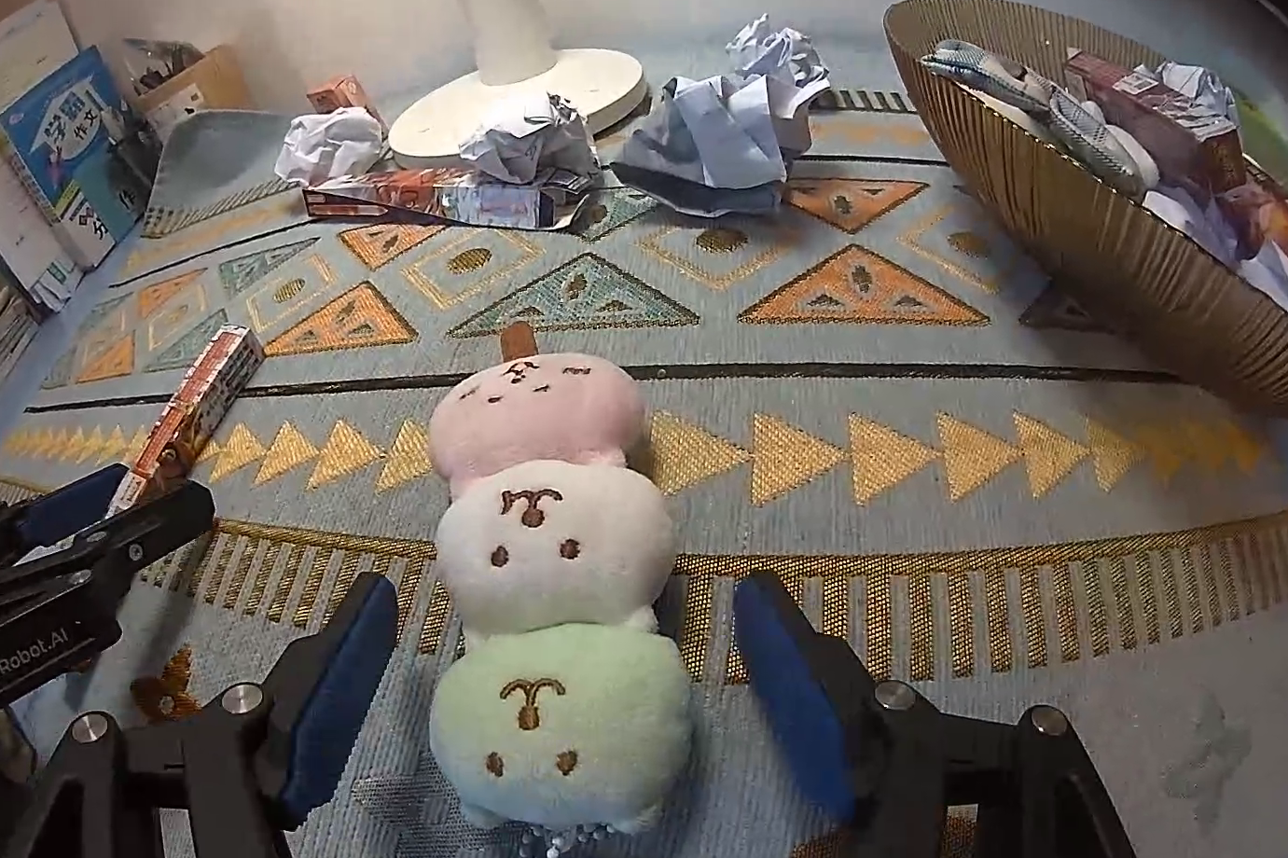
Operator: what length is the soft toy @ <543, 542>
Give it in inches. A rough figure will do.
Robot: Approx. 2 in
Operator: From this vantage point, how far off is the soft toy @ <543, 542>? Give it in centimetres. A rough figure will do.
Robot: Approx. 11 cm
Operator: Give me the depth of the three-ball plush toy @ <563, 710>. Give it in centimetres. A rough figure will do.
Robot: Approx. 9 cm
